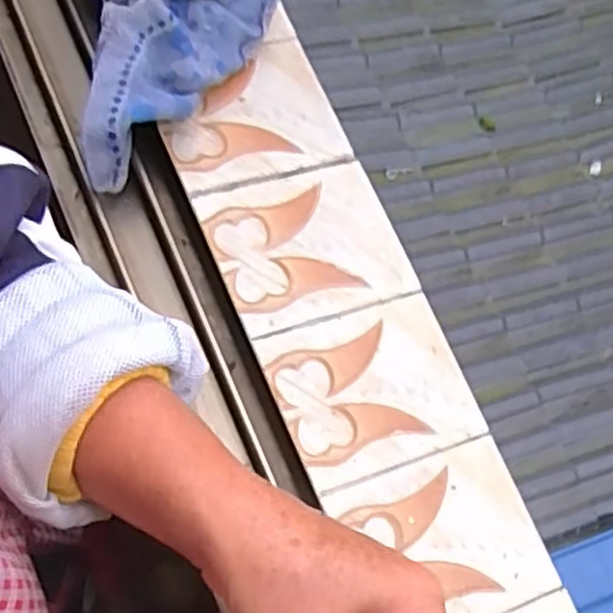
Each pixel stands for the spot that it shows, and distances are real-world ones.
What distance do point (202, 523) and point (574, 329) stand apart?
2.390m

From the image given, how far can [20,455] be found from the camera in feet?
0.929

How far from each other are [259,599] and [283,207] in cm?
29.4

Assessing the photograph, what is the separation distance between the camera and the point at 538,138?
9.237ft

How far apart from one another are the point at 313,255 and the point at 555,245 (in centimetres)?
229.9

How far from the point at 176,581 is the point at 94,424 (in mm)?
265

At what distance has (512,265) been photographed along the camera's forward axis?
2.508 m

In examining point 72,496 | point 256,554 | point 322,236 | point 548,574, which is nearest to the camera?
point 256,554

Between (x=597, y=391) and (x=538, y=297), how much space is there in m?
0.354

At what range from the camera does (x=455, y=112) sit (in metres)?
2.758

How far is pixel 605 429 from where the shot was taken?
2296 millimetres

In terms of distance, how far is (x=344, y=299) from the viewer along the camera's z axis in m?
0.478

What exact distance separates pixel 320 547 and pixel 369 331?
8.83 inches

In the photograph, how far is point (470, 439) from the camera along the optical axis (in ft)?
1.479

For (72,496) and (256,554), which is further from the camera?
(72,496)

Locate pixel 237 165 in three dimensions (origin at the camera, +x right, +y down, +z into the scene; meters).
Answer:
(-0.043, -0.083, 0.507)

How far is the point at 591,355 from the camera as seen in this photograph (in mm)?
2441

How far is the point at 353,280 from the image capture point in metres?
0.485

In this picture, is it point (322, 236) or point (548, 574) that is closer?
point (548, 574)

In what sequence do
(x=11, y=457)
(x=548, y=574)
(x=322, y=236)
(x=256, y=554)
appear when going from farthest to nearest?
(x=322, y=236)
(x=548, y=574)
(x=11, y=457)
(x=256, y=554)

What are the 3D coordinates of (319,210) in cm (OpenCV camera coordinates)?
(0.9, -5.6, 50.3)

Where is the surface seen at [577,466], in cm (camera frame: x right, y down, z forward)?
(80.2, 47.8, 218.4)
